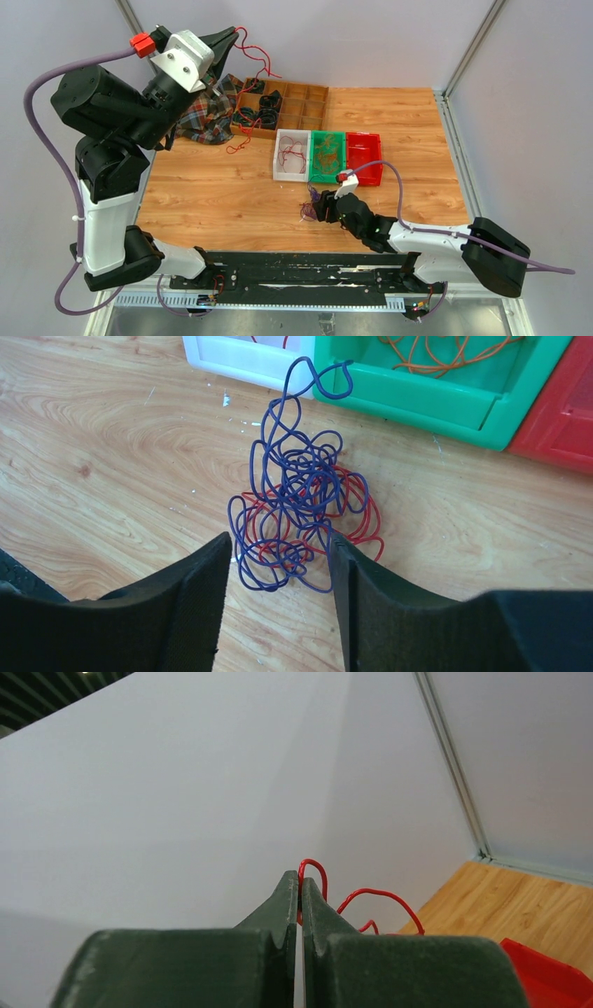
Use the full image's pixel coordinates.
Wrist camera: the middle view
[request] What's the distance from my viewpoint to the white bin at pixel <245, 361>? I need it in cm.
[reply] Roughly 22.2 centimetres.
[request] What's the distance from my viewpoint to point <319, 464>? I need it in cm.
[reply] Roughly 21.2 centimetres.
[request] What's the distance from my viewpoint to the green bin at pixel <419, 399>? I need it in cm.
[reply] Roughly 17.2 centimetres.
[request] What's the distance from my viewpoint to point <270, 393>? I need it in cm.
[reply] Roughly 25.6 centimetres.
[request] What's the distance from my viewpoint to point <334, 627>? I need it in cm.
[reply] Roughly 19.8 centimetres.
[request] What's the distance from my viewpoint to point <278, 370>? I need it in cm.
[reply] Roughly 21.1 centimetres.
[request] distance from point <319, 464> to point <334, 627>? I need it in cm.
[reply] Roughly 11.1 centimetres.
